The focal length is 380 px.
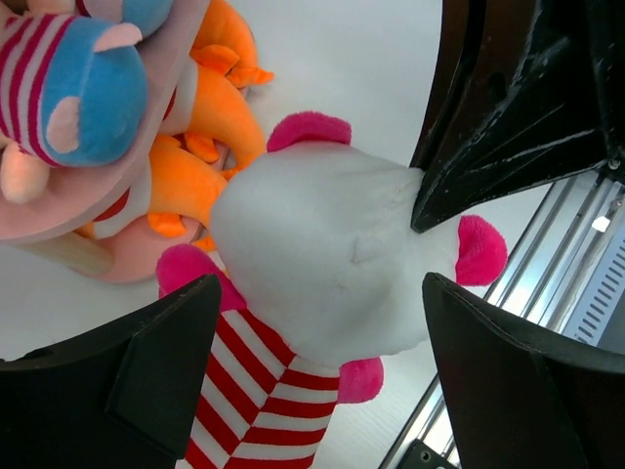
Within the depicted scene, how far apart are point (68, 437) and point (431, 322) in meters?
0.110

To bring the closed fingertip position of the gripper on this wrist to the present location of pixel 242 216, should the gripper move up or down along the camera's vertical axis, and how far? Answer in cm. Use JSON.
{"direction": "up", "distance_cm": 2.7}

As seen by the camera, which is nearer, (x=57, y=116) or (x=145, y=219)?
(x=57, y=116)

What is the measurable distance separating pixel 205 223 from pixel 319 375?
0.933 feet

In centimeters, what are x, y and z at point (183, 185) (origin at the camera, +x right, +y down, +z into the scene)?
(-13.4, -5.0, 38.0)

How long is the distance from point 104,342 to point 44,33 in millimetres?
207

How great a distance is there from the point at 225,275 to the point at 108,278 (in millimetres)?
299

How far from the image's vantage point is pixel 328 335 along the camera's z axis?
157 mm

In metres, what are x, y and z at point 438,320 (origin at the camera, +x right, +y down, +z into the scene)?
(0.040, 0.029, 0.127)

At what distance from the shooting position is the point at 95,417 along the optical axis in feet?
0.225

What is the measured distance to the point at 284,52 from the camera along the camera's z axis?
52.7 cm

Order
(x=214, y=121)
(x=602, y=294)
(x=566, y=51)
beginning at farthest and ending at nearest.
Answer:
(x=602, y=294) > (x=214, y=121) > (x=566, y=51)

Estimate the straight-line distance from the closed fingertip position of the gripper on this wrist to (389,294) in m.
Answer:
0.031

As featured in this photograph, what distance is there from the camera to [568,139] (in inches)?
5.13

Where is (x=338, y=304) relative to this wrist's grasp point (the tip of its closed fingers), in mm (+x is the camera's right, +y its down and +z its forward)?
(7, 8, 3)

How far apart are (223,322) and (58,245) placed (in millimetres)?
246

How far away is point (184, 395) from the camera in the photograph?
11.1cm

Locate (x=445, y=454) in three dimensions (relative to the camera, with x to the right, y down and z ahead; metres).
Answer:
(0.134, 0.230, 0.395)

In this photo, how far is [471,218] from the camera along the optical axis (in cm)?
19.0

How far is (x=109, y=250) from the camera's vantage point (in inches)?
16.02

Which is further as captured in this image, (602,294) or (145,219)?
(602,294)

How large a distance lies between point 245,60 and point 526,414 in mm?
475

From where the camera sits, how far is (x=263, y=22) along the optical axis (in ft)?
1.771

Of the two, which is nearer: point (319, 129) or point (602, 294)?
point (319, 129)

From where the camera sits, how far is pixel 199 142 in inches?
16.95

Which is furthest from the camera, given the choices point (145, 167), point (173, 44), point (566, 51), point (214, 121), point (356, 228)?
point (214, 121)

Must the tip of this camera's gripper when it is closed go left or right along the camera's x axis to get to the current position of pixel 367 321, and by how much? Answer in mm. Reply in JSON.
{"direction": "right", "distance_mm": 20}
